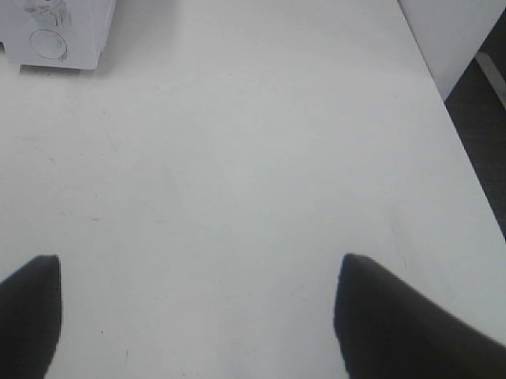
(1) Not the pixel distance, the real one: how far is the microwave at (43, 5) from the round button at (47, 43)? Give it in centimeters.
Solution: 5.7 cm
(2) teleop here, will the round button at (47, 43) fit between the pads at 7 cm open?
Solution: yes
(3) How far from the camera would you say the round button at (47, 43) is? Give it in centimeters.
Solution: 48.4 cm
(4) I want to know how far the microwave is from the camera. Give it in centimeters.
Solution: 43.2 cm
